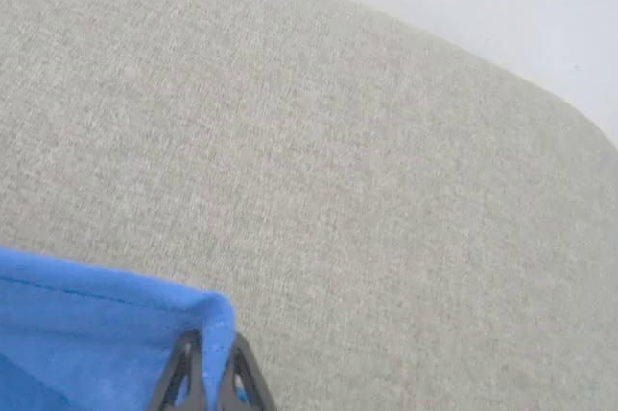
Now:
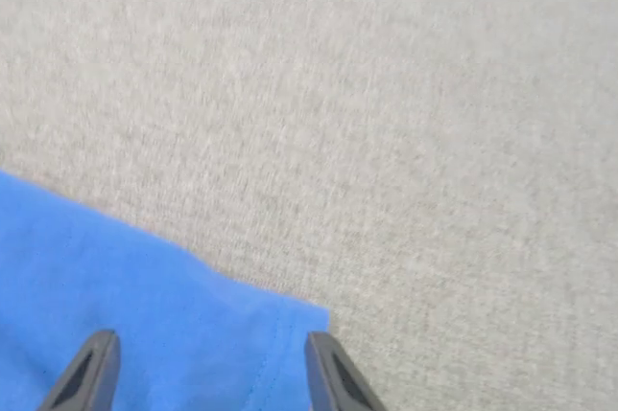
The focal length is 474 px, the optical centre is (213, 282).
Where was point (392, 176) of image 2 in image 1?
[281, 322]
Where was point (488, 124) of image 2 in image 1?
[378, 259]
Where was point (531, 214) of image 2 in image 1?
[412, 355]
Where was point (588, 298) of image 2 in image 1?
out of view
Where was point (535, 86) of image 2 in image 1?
[426, 216]
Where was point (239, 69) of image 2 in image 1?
[133, 205]
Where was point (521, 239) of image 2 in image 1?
[401, 383]
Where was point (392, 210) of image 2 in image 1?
[278, 359]
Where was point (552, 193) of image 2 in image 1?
[434, 331]
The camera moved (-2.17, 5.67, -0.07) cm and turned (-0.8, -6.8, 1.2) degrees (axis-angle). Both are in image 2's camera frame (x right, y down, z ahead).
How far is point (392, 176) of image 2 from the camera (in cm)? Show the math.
Same point in image 1: (281, 322)
Lens distortion: small
Without the rotation = (281, 322) rotated by (0.8, 6.8, -1.2) degrees = (340, 314)
Parallax in y = 314 - 176 = 138 px
Pixels from centre = 314 - 282 = 32 px
Depth = (focal length × move down - pixels from centre × move ahead) / parallax = (474 × 5.67 - 32 × (-0.07)) / 138 = (2687.58 - (-2.24)) / 138 = 2689.82 / 138 = 19.5 cm
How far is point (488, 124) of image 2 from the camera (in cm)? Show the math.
Same point in image 1: (378, 259)
Lens distortion: small
Without the rotation = (378, 259) rotated by (0.8, 6.8, -1.2) degrees = (444, 247)
Parallax in y = 247 - 124 = 123 px
Pixels from centre = 247 - 282 = -35 px
Depth = (focal length × move down - pixels from centre × move ahead) / parallax = (474 × 5.67 - (-35) × (-0.07)) / 123 = (2687.58 - 2.45) / 123 = 2685.13 / 123 = 21.8 cm
